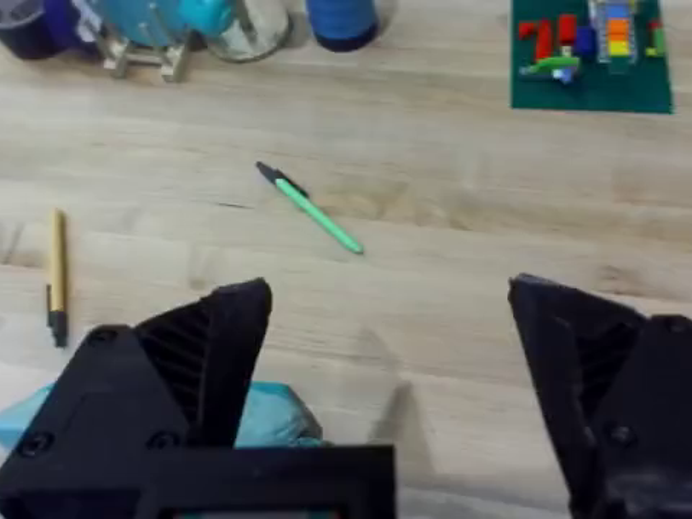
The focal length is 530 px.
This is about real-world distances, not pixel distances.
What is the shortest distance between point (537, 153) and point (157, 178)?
384 mm

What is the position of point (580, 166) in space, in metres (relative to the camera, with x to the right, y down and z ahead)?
(0.226, -0.090, 0.491)

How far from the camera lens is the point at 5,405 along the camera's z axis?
0.488m

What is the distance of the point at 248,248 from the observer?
511mm

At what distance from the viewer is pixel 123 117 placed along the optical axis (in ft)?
1.954

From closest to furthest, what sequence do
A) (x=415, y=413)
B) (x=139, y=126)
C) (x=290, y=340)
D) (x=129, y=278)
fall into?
(x=415, y=413) < (x=290, y=340) < (x=129, y=278) < (x=139, y=126)

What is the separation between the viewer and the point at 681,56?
0.522 m

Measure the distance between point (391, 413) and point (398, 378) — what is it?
2.9 centimetres

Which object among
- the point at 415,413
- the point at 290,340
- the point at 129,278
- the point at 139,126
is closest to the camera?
the point at 415,413

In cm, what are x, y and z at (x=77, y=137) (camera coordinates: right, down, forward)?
(-29.0, -13.2, 59.4)

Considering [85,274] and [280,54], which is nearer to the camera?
[85,274]

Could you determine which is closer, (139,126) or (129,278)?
(129,278)

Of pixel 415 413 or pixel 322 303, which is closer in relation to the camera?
pixel 415 413

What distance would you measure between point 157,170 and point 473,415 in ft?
1.294

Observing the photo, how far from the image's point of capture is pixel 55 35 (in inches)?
22.98

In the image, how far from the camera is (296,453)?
0.103 m

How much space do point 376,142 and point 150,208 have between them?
0.778 feet

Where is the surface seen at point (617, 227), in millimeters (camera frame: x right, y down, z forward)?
(248, -30, 463)

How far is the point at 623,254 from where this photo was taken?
0.453m

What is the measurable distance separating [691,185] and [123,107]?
591 mm

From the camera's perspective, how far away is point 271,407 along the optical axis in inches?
15.63

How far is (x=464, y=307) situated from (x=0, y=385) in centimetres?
41.8

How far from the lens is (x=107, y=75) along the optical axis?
624 millimetres
